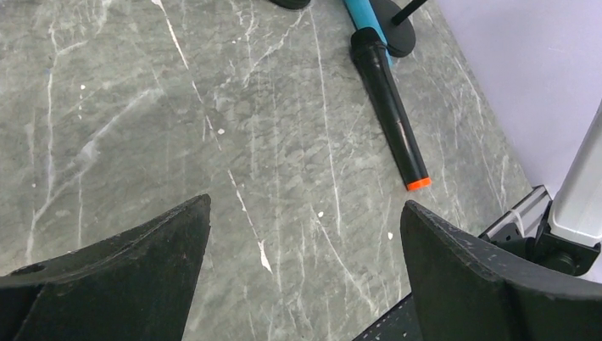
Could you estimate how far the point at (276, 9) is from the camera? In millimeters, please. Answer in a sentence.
Seen from the camera, the point at (276, 9) lies at a depth of 493 millimeters.
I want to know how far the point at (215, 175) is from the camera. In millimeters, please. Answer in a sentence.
The distance between the lens and the point at (215, 175) is 368 millimeters.
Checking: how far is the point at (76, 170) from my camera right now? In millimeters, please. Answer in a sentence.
The point at (76, 170) lies at roughly 306 millimeters from the camera.
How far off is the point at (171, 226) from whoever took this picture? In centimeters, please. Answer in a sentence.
The range from the camera to the point at (171, 226) is 11 centimeters.
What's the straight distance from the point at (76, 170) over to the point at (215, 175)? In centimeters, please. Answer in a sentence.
The real-world distance between the point at (76, 170) and the point at (215, 175) is approximately 12 centimeters.
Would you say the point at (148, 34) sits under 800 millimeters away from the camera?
yes
